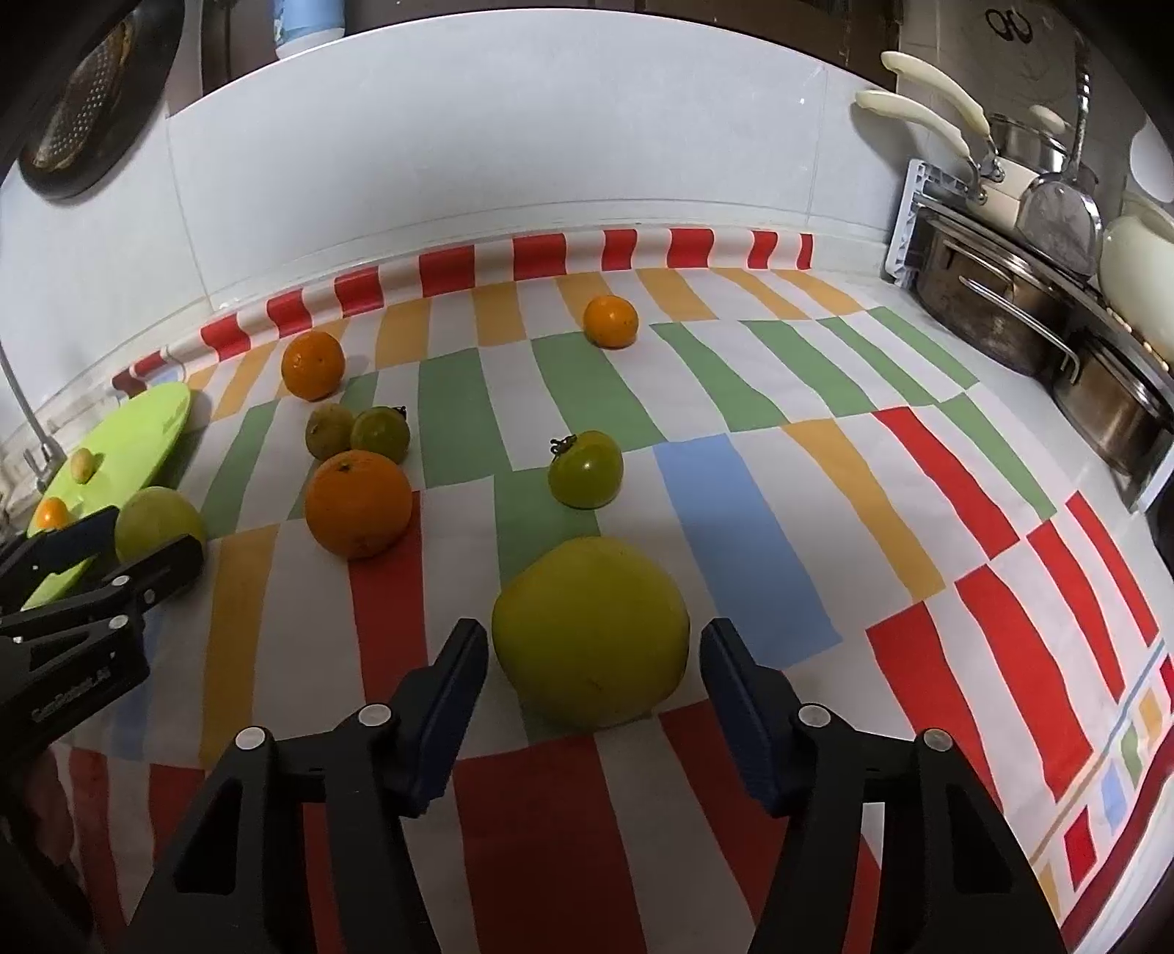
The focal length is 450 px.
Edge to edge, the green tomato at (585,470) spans 2.8 centimeters.
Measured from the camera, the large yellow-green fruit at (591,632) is 9.6 centimeters away.
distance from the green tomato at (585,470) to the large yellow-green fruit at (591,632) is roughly 7.8 centimeters
